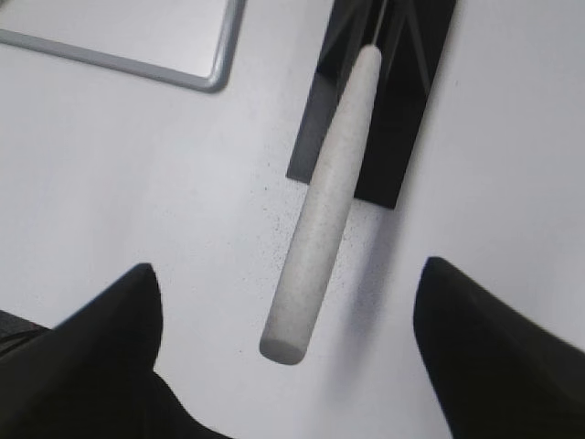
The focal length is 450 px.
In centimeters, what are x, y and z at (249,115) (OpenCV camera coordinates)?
(-3.3, -6.3, 32.3)

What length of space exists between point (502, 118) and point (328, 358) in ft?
0.662

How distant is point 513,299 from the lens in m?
0.301

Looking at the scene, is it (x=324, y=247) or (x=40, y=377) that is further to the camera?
(x=324, y=247)

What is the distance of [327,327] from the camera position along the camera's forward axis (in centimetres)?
31.6

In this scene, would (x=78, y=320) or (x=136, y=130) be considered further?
(x=136, y=130)

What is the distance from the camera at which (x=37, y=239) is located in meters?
0.343

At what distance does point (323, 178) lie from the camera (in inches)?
6.77

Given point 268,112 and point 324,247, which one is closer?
point 324,247

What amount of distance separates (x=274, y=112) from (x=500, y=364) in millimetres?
264

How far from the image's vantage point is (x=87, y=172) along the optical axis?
1.109 ft

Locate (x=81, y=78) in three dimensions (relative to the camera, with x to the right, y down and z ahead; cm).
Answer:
(-15.9, -9.3, 33.8)

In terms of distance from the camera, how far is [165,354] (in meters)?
0.330

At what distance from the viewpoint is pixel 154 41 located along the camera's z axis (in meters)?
0.326

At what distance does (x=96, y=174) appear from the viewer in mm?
337

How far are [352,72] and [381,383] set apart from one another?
0.735ft

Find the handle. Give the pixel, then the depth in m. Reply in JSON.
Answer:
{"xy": [324, 210], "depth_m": 0.171}

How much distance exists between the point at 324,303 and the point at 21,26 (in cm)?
30.5
